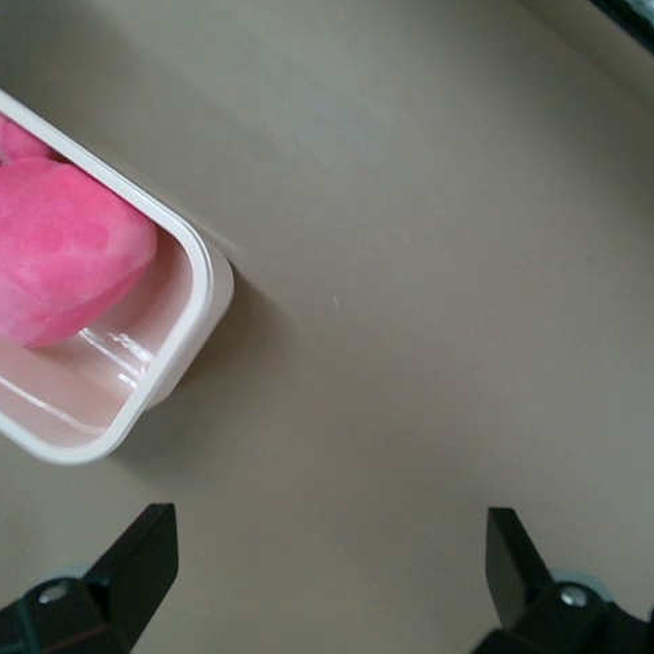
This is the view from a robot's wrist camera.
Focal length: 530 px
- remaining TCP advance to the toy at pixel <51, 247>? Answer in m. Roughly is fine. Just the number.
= 0.29
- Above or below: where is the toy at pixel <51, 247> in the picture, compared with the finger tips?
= above
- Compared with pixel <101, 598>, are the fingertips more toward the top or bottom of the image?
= top
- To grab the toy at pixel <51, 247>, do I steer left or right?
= left
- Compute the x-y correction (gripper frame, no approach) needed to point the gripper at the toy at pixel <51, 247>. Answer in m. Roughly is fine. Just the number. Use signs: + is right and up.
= [-0.25, 0.09]
